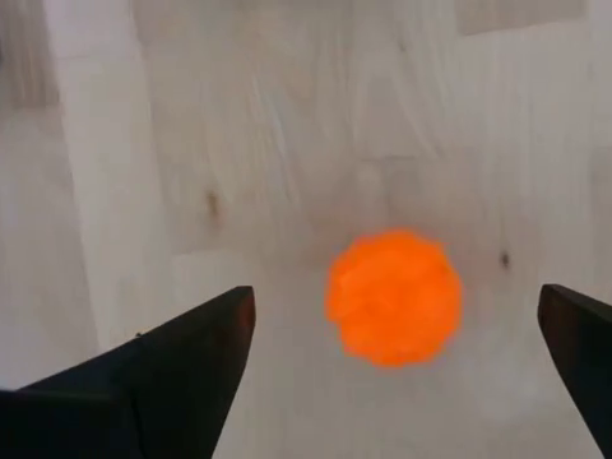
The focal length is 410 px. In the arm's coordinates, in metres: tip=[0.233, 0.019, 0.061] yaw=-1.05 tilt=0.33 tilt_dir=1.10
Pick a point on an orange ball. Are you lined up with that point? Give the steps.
Orange ball: pixel (394, 313)
Spot straight below the gripper: (410, 263)
Offset right in the image ≈ -0.006 m
Offset up in the image ≈ -0.021 m
Image right, in the arm's axes = (cos(yaw), sin(yaw)) = (cos(-1.05), sin(-1.05)) = (0.498, -0.867)
Image up, in the arm's axes = (-sin(yaw), cos(yaw)) = (0.867, 0.498)
Move = offset right × image right + offset up × image up = -0.006 × (0.498, -0.867) + (-0.021) × (0.867, 0.498) = (-0.021, -0.005) m
Target = tip + move = (0.233, 0.019) + (-0.021, -0.005) = (0.212, 0.014) m
Distance to move = √((-0.021)² + (-0.005)²) = 0.022 m
Lined up (within 0.02 m)? 0.022 ≥ 0.02, so no
